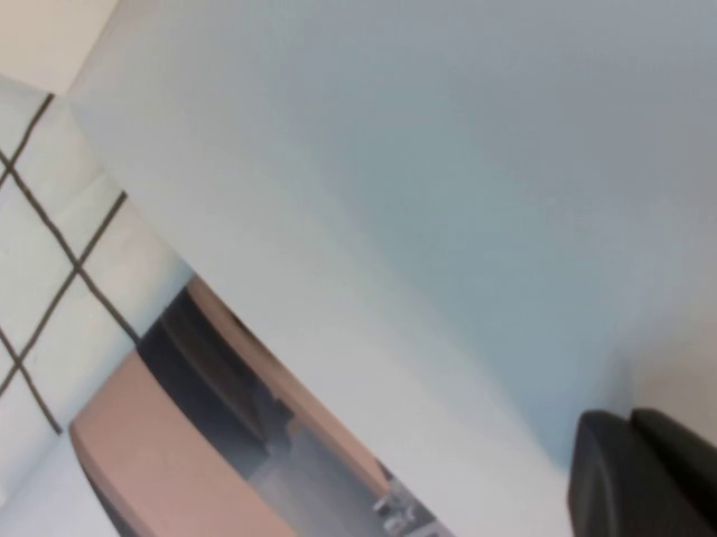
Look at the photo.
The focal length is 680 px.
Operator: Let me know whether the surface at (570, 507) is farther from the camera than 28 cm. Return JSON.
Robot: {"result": false}
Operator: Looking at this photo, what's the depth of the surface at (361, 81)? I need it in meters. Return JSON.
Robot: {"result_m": 0.159}
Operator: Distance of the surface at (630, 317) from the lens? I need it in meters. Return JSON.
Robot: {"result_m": 0.129}
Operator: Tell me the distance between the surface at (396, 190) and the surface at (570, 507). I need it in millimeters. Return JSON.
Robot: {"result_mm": 75}
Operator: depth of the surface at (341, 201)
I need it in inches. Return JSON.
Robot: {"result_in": 6.3}
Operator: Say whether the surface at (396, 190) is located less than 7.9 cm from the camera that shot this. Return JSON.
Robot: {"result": false}
